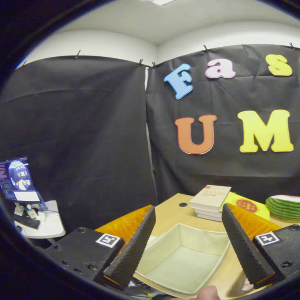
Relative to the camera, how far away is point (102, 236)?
0.072 meters

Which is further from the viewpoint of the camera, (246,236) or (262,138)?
(262,138)

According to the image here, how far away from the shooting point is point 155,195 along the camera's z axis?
1339mm

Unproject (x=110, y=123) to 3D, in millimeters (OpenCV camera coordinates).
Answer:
(-350, -257, 1133)

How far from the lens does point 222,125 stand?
813 millimetres

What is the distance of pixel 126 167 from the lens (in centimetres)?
120.3

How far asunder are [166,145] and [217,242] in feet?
3.208

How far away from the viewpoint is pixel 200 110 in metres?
0.932

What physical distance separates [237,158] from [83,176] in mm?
1177

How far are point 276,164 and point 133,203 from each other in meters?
1.232

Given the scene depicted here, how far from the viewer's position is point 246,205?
48.8 centimetres

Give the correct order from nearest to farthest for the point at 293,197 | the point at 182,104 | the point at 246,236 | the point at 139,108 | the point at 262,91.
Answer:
the point at 246,236
the point at 293,197
the point at 262,91
the point at 182,104
the point at 139,108

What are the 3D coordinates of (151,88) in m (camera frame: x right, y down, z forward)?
(-0.019, -0.705, 1.268)

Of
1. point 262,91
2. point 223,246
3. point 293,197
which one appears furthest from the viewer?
point 262,91

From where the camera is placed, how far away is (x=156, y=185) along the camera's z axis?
134.9 cm

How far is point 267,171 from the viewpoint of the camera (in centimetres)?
59.7

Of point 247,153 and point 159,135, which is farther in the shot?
point 159,135

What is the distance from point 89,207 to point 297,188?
1589mm

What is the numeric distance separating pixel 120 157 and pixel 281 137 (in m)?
1.221

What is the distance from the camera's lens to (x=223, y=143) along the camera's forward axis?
817 millimetres

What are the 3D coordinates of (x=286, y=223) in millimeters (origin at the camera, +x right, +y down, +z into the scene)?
(584, 403, 288)

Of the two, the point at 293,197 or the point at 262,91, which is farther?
the point at 262,91

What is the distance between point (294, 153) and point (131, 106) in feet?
4.436
